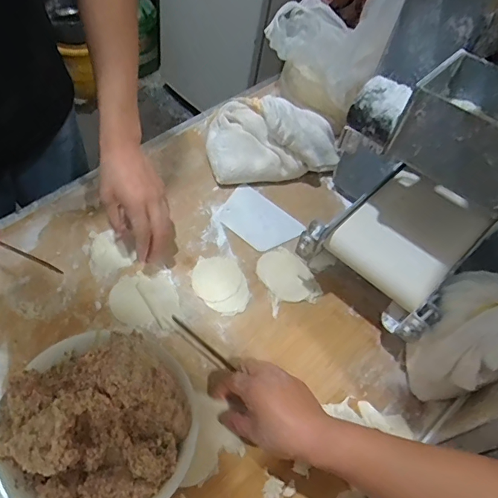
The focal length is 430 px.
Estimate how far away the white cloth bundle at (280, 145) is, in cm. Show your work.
Edge pixels: (205, 141), (335, 141)
Physical span ≈ 20.7 cm
Span in the image = 335 - 205 = 130 px
Depth = focal length × physical span / span in the image = 430 × 20.7 / 130 = 68.5 cm
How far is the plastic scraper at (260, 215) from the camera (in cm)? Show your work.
Edge pixels: (234, 190), (296, 237)
Physical span ≈ 12.0 cm
Span in the image = √((296 - 234)² + (237 - 190)²) = 78 px
Depth = focal length × physical span / span in the image = 430 × 12.0 / 78 = 66.2 cm
